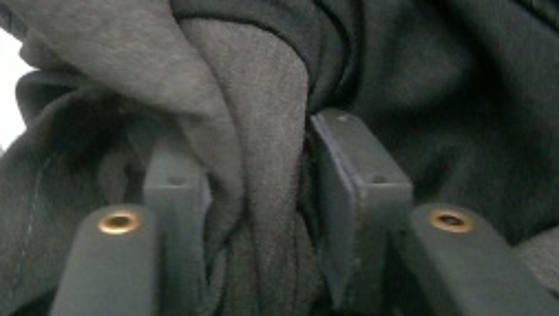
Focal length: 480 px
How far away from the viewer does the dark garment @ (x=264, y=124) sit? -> approx. 8.7 centimeters
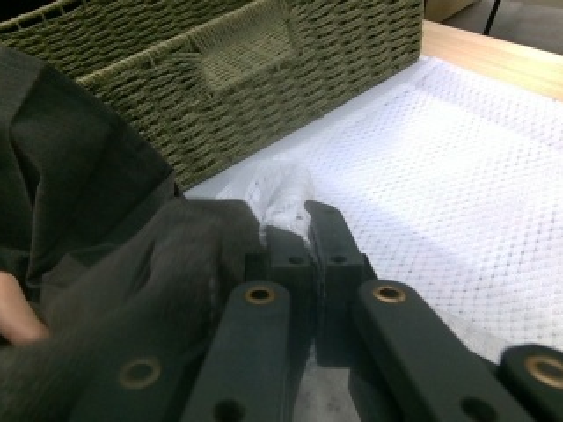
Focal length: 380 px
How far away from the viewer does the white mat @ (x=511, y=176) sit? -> approx. 27.8 centimeters
